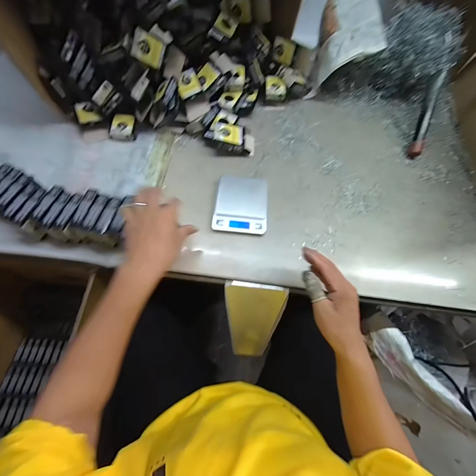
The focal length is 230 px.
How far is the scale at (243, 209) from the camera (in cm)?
46.8
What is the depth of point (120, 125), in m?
0.51
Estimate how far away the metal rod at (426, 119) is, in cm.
54.3
